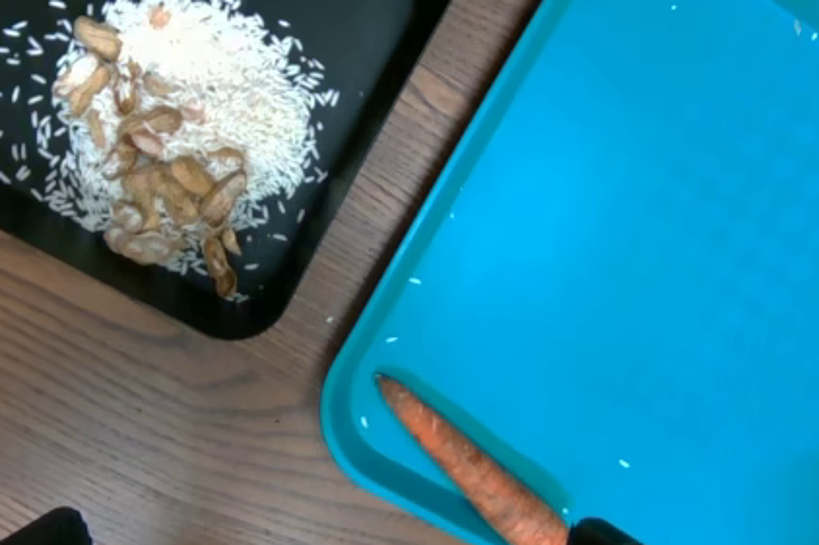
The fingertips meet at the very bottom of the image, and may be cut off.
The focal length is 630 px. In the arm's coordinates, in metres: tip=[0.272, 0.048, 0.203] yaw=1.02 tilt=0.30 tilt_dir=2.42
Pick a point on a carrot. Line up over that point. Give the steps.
Carrot: at (524, 520)
Where the gripper would land: (305, 318)
Error right in the image ≈ 0.103 m
Error up in the image ≈ -0.092 m
Image right, in the arm's axes = (cos(yaw), sin(yaw)) = (cos(1.02), sin(1.02)) = (0.523, 0.852)
Image up, in the arm's axes = (-sin(yaw), cos(yaw)) = (-0.852, 0.523)
Move = error right × image right + error up × image up = 0.103 × (0.523, 0.852) + (-0.092) × (-0.852, 0.523) = (0.132, 0.040) m
Goal = tip + move = (0.272, 0.048) + (0.132, 0.040) = (0.404, 0.088) m
Distance to move = √(0.132² + 0.040²) = 0.138 m
Lined up to begin with (within 0.02 m)? 0.138 ≥ 0.02, so no
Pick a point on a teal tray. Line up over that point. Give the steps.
Teal tray: at (658, 305)
Where the gripper would land: (305, 318)
Error right in the image ≈ 0.171 m
Error up in the image ≈ 0.008 m
Image right, in the arm's axes = (cos(yaw), sin(yaw)) = (cos(1.02), sin(1.02)) = (0.523, 0.852)
Image up, in the arm's axes = (-sin(yaw), cos(yaw)) = (-0.852, 0.523)
Move = error right × image right + error up × image up = 0.171 × (0.523, 0.852) + 0.008 × (-0.852, 0.523) = (0.083, 0.150) m
Goal = tip + move = (0.272, 0.048) + (0.083, 0.150) = (0.355, 0.198) m
Distance to move = √(0.083² + 0.150²) = 0.171 m
Lined up to begin with (within 0.02 m)? 0.171 ≥ 0.02, so no
